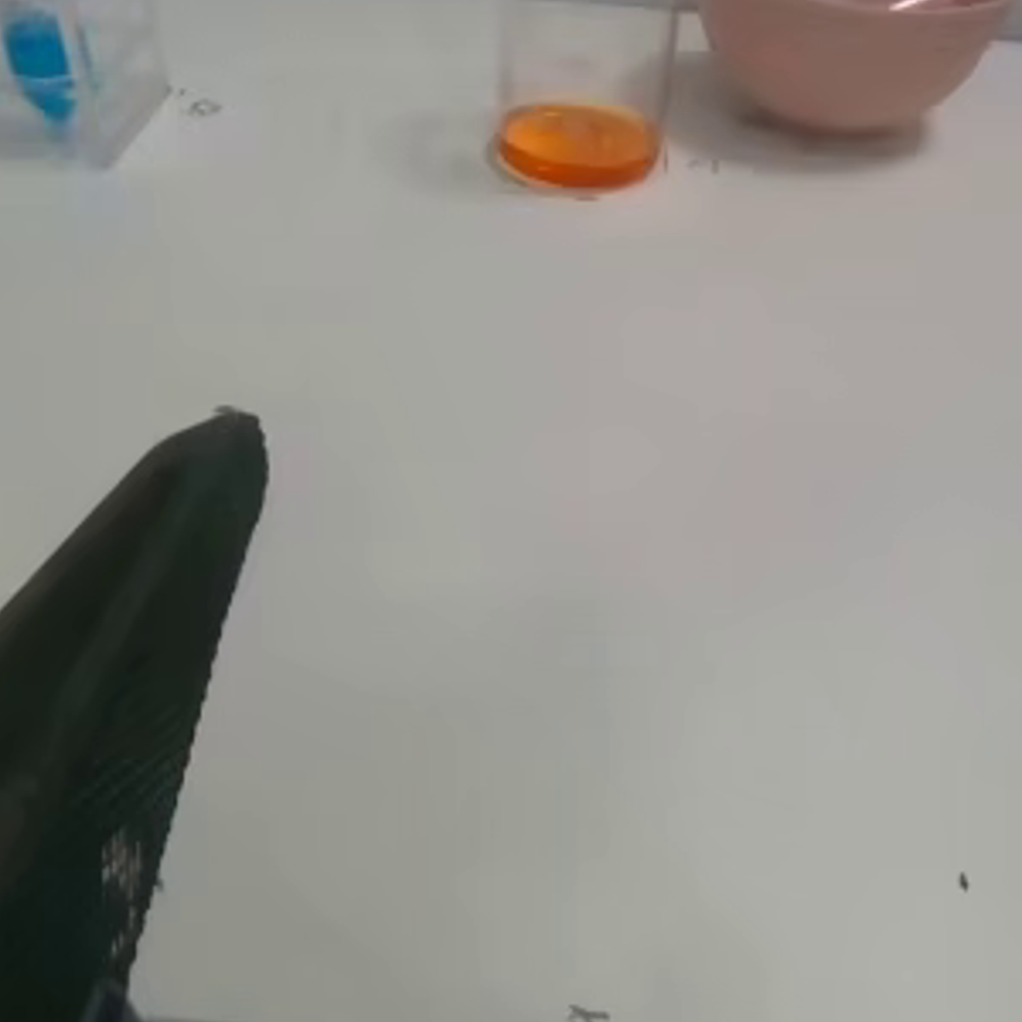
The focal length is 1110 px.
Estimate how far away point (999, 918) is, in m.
0.24
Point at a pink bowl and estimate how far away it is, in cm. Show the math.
Position in the image: (843, 63)
Edges: (703, 22), (1003, 22)
Size in pixels = 1003 - 703 = 300 px
Physical size: about 12.9 cm
Depth = focal length * physical size / size in pixels = 1110 * 12.9 / 300 = 47.7 cm
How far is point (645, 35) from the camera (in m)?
0.44
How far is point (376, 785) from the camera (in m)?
0.25
